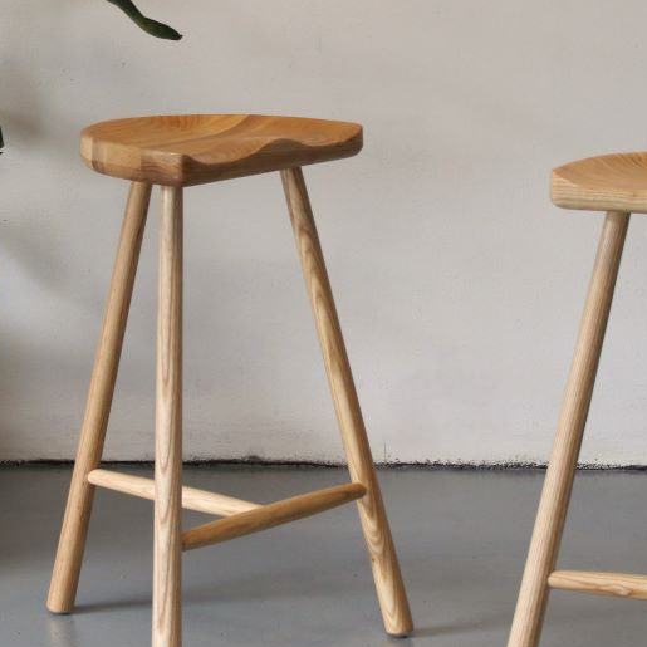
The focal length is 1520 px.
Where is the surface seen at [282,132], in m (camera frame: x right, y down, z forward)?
(-0.05, -0.25, 2.00)

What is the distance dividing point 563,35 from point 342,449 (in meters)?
0.82

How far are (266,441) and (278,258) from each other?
33 cm

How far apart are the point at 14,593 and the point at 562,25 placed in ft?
4.15

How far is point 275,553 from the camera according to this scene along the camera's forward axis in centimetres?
235

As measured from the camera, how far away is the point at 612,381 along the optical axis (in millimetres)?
2678

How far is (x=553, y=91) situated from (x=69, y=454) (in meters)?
1.06

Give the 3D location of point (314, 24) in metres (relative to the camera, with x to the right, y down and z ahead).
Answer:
(-0.01, -0.51, 2.55)

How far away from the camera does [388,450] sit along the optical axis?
8.89 feet

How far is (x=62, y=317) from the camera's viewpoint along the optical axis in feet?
8.78

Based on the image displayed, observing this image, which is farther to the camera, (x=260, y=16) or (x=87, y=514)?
(x=260, y=16)

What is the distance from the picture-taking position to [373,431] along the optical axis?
106 inches

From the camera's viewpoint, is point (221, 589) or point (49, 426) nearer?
point (221, 589)

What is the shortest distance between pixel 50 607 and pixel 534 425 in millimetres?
960

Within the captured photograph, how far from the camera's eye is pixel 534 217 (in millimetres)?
2620

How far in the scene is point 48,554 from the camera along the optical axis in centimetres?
232

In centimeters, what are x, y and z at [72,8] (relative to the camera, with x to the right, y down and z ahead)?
(-43, -53, 254)

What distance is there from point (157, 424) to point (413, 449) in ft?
3.10

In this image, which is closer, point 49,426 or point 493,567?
point 493,567

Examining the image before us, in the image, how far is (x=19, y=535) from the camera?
2395mm

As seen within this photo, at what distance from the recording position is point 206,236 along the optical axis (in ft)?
8.67
